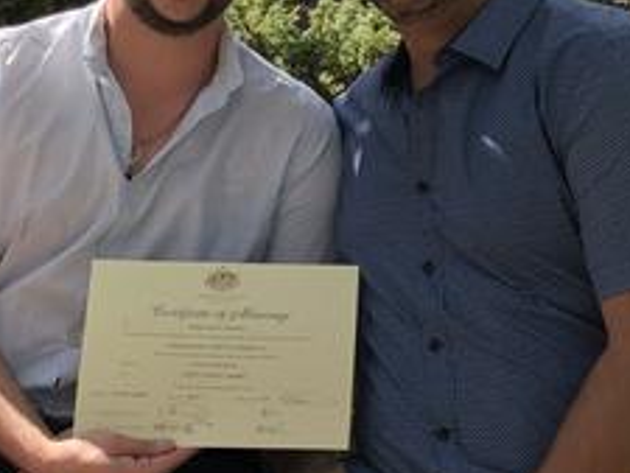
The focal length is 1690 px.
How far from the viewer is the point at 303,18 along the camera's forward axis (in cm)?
1064

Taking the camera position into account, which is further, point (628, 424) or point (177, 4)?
point (177, 4)

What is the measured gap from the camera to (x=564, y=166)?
2501 mm

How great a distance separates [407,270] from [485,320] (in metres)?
0.17

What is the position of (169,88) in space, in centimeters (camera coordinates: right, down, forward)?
(-25, -26, 294)

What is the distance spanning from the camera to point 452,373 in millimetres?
2524

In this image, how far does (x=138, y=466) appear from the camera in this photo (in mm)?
2563

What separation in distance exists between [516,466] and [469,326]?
224 millimetres

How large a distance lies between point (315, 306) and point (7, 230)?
1.85 feet

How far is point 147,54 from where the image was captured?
2.93m

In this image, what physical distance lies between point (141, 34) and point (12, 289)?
50cm

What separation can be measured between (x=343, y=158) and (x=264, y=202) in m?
0.15

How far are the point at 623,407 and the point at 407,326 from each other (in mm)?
411

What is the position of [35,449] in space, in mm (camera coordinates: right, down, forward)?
(-428, 326, 2578)

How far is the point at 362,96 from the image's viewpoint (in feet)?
9.49

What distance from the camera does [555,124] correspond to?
8.22 feet

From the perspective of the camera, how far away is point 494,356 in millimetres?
2504

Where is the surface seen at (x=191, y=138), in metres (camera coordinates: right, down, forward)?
(-0.21, -0.17, 2.89)

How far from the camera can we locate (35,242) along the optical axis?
9.32 feet

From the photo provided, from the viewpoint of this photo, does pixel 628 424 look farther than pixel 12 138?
No
